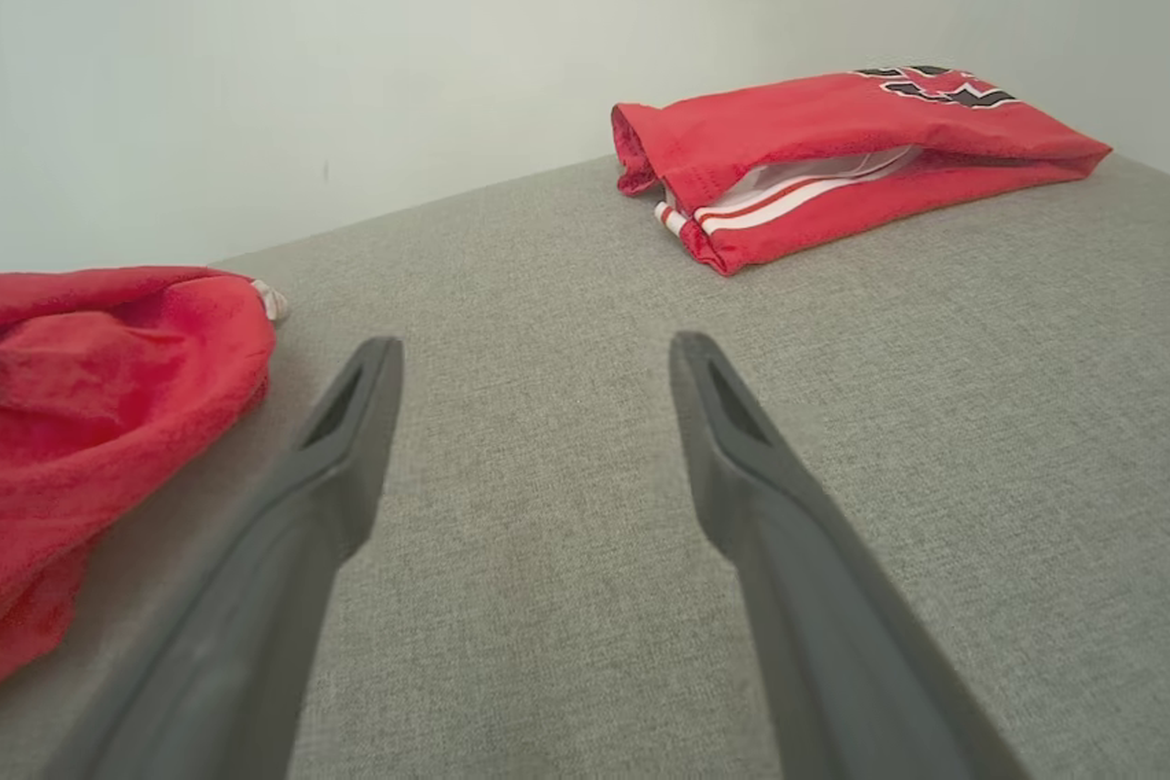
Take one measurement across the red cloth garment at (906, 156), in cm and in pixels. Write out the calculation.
Real size: about 20.4 cm
Endpoints: (666, 190), (1078, 133)
Size in the image = sqrt((1078 - 666)^2 + (190 - 133)^2) = 416 px
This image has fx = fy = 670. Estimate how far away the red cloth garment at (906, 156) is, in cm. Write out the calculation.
Depth = focal length * real size / size in the image = 670 * 20.4 / 416 = 32.9 cm
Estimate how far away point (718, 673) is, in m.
0.167
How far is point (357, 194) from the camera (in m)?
0.625
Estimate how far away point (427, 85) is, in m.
0.586
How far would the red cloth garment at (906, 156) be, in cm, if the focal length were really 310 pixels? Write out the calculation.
Depth = focal length * real size / size in the image = 310 * 20.4 / 416 = 15.2 cm
